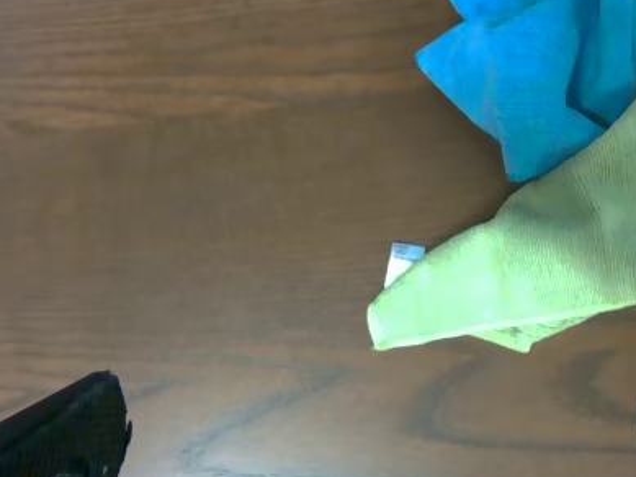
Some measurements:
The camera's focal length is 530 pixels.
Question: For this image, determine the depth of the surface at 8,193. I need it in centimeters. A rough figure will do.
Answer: 40 cm, roughly.

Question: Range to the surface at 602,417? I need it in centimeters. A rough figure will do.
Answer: The surface at 602,417 sits about 30 cm away.

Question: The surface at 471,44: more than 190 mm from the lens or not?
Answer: Yes.

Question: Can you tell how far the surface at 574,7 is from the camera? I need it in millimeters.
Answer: That's 291 mm.

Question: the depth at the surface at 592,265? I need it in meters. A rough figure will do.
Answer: Estimated at 0.27 m.

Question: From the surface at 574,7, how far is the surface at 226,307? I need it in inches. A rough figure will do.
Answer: It's about 11 in.

